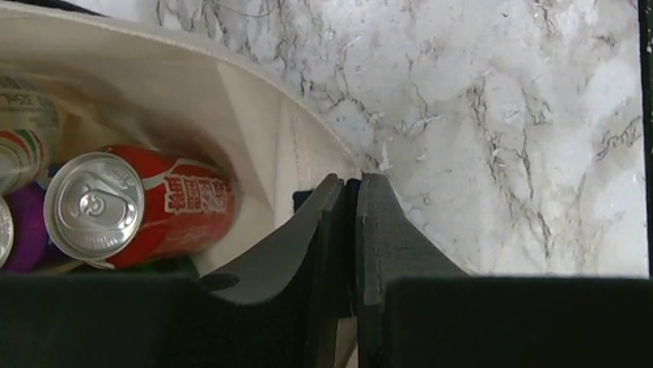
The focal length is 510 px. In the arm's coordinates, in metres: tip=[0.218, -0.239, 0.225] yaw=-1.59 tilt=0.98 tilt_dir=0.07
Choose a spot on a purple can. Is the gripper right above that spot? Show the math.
Purple can: pixel (32, 253)
Spot straight below the gripper: (405, 179)
Error right in the image ≈ -0.190 m
Error up in the image ≈ -0.037 m
Image right, in the arm's axes = (cos(yaw), sin(yaw)) = (cos(-1.59), sin(-1.59)) = (-0.019, -1.000)
Image up, in the arm's axes = (-sin(yaw), cos(yaw)) = (1.000, -0.019)
Move = error right * image right + error up * image up = -0.190 * (-0.019, -1.000) + (-0.037) * (1.000, -0.019) = (-0.033, 0.191) m
Goal = tip + move = (0.218, -0.239) + (-0.033, 0.191) = (0.185, -0.048) m
Distance to move = sqrt((-0.033)^2 + 0.191^2) = 0.194 m
Lined up (within 0.02 m)? 0.194 >= 0.02, so no
